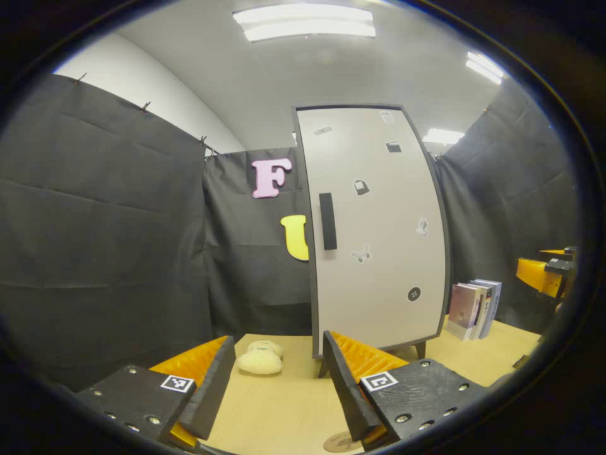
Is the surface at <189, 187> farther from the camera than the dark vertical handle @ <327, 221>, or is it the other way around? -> the surface at <189, 187>
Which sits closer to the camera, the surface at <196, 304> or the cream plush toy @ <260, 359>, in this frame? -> the cream plush toy @ <260, 359>
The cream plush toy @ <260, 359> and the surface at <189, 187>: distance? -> 44.5 in
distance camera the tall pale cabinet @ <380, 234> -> 18.7 in
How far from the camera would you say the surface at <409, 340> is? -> 16.4 in
